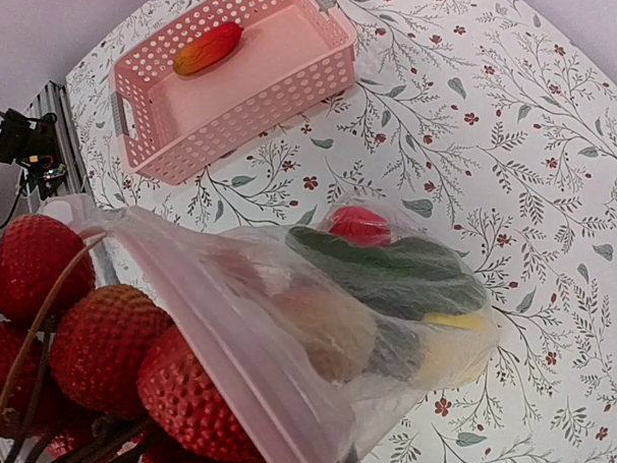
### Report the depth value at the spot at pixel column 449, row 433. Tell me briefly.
About 11.5 in from the camera.

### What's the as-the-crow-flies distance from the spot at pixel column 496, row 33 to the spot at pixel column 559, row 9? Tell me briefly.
Looks like 4.7 in.

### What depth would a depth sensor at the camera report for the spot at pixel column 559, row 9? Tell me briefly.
13.0 in, roughly.

